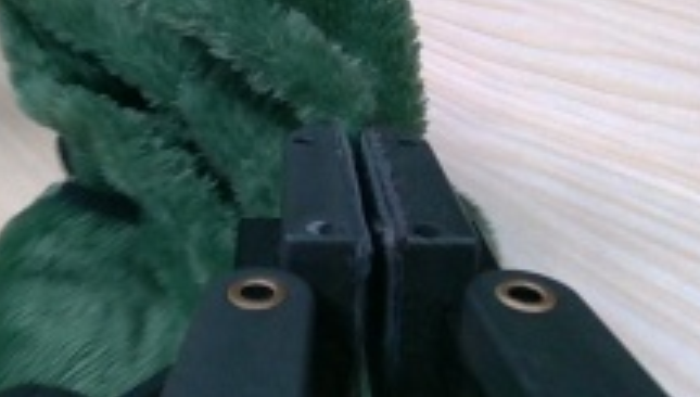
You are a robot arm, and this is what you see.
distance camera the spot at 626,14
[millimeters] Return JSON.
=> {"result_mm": 297}
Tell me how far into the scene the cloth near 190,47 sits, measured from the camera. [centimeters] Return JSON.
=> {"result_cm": 12.8}
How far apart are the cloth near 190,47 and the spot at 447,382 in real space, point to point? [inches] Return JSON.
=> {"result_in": 3.1}
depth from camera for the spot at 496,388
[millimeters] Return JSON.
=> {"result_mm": 66}
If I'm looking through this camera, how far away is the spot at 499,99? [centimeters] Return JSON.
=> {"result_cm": 27.0}
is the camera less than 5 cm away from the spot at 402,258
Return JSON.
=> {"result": false}
